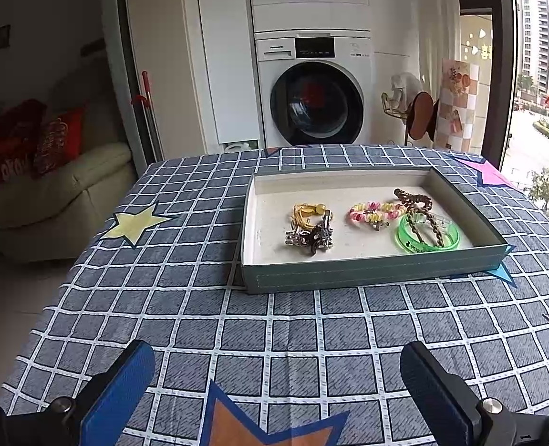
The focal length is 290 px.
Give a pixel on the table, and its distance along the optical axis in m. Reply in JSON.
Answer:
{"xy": [178, 313], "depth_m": 0.262}

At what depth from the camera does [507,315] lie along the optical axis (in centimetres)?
21.3

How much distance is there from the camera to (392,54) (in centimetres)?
130.8

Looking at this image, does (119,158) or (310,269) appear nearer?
(310,269)

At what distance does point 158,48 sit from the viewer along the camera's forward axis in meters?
1.05

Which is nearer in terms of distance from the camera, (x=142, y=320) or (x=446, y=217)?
(x=142, y=320)

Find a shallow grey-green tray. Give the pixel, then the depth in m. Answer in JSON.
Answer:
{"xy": [369, 272], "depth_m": 0.263}

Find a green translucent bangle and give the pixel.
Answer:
[429,236]

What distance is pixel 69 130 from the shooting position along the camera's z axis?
1.31 meters

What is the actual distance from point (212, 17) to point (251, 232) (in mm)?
1428

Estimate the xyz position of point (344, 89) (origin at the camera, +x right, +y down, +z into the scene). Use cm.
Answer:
(32.3, -63.8, 126.7)

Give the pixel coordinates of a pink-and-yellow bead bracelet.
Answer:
[374, 212]

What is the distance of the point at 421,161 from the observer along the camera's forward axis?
0.54m

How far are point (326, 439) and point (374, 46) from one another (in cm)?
164.4

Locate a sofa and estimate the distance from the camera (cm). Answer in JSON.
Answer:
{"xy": [49, 198], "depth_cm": 95.7}

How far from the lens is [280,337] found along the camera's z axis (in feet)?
0.76

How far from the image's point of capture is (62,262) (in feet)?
4.10

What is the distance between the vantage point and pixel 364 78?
54.03 inches

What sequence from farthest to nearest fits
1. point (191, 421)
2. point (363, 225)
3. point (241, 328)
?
point (363, 225), point (241, 328), point (191, 421)

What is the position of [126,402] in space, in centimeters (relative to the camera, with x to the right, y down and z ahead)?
(-4.9, 5.7, 7.4)

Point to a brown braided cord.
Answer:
(417,208)

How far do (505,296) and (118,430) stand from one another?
339 mm

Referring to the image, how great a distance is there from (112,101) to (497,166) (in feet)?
6.50
